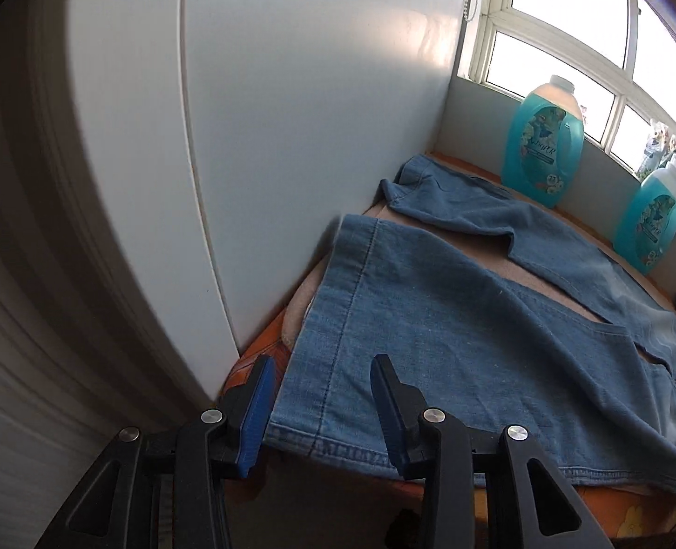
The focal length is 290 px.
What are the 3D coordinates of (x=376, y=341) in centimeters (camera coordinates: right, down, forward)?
(2.8, 4.7, 19.9)

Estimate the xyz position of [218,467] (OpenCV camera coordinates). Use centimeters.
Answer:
(-3.1, 5.1, 5.8)

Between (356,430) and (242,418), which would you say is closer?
(242,418)

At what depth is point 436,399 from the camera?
16.6cm

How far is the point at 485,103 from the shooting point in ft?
1.53

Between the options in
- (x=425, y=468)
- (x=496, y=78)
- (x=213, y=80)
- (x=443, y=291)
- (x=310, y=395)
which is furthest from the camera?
(x=496, y=78)

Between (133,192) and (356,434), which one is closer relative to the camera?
(133,192)

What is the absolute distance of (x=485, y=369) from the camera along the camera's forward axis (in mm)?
183

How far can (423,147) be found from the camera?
48.5 centimetres

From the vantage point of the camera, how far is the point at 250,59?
0.298 feet

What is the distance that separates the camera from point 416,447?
6.4 centimetres

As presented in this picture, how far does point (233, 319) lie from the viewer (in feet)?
0.57

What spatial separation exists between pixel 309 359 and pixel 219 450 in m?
0.12

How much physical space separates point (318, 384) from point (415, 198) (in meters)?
0.27

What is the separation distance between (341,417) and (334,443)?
0.061 feet

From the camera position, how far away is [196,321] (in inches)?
5.36

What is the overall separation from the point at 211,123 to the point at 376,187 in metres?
0.26

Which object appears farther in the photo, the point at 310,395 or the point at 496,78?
the point at 496,78

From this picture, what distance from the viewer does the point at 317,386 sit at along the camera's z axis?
0.17 m

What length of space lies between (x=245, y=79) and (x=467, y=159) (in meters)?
0.60

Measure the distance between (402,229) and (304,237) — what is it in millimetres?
90

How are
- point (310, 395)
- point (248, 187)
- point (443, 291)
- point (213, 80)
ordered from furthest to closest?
point (443, 291) → point (310, 395) → point (248, 187) → point (213, 80)

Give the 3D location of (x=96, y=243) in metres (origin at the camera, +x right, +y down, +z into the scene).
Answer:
(-0.097, -0.014, 0.084)
